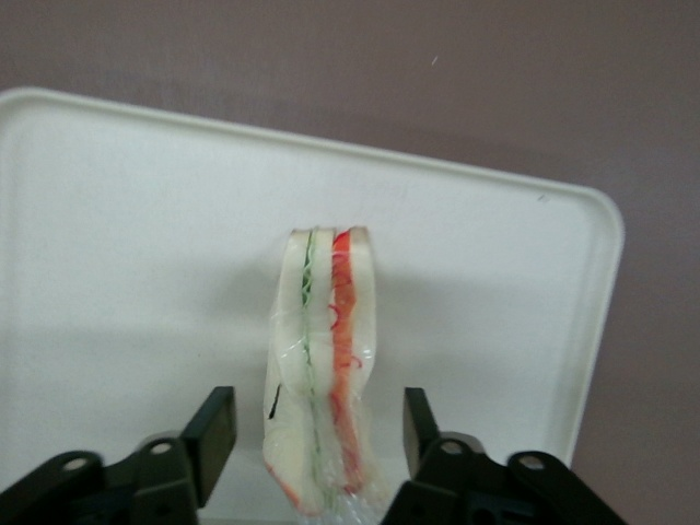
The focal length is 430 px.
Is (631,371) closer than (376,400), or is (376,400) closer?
(376,400)

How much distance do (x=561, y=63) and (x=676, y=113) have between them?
89mm

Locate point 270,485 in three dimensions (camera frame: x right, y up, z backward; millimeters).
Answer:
(-54, -141, -274)

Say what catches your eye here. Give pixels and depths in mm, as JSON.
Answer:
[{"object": "tray", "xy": [131, 219], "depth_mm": 240}, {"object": "sandwich", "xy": [324, 373], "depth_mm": 201}]

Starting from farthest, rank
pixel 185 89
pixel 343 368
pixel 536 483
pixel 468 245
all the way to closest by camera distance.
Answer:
pixel 468 245
pixel 185 89
pixel 343 368
pixel 536 483

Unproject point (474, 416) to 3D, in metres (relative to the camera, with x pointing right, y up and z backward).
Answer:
(0.083, -0.101, -0.289)

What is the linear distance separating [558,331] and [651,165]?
0.127 meters

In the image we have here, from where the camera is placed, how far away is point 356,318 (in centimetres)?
21.7

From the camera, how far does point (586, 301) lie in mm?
289

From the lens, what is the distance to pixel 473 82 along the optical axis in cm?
25.8

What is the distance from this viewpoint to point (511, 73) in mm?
260

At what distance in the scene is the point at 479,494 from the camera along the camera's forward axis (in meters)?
0.102

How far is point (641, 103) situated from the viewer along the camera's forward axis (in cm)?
27.5

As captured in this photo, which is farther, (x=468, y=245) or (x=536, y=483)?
(x=468, y=245)

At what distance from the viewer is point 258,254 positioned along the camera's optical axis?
25.3 centimetres

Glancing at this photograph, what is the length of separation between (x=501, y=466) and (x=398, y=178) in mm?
182

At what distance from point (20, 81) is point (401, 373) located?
272 mm

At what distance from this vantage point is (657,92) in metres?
0.276
